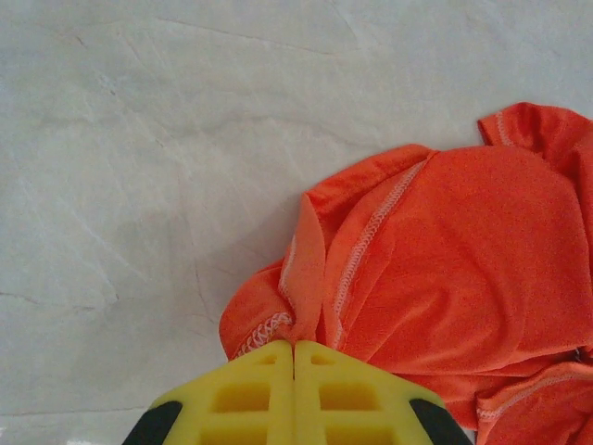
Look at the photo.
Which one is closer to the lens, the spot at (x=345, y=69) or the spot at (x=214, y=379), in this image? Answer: The spot at (x=214, y=379)
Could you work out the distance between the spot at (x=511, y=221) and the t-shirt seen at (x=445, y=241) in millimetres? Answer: ~51 mm
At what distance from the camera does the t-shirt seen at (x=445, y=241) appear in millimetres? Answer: ~219 mm
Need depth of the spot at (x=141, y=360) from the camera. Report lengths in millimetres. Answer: ~180 mm
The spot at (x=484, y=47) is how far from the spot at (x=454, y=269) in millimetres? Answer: ~169 mm
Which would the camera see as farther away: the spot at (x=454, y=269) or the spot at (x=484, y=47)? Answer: The spot at (x=484, y=47)
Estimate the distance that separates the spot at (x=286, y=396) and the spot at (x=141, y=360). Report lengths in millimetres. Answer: ~142 mm
